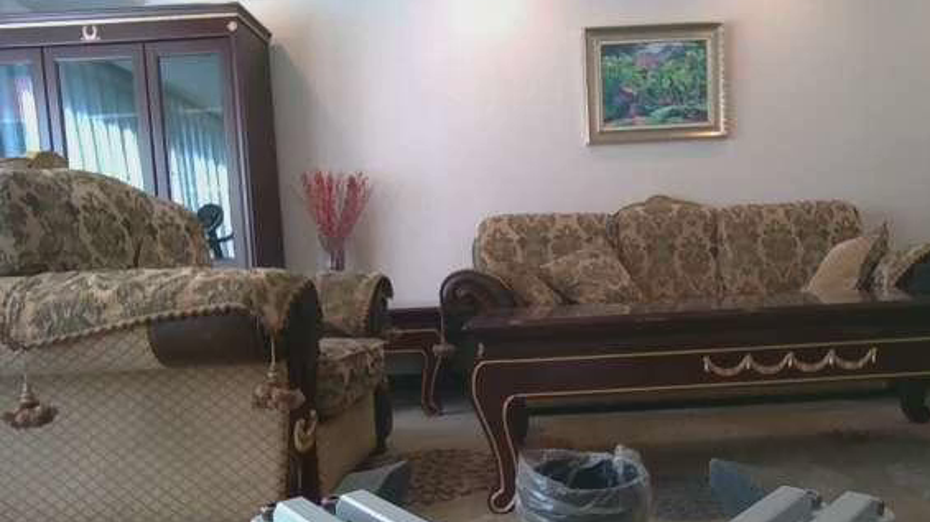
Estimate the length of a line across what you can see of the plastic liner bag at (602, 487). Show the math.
Actual size ≈ 22.9 cm
Edges: (517, 487), (651, 487)
Size in pixels = 651 - 517 = 134 px
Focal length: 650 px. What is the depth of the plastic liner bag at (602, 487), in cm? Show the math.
Distance = focal length × actual size / size in pixels = 650 × 22.9 / 134 = 111.1 cm
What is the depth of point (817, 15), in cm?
361.2
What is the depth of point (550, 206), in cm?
370.4
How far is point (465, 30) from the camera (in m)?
3.638
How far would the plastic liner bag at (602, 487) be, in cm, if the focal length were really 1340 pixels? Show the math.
Distance = focal length × actual size / size in pixels = 1340 × 22.9 / 134 = 229.0 cm
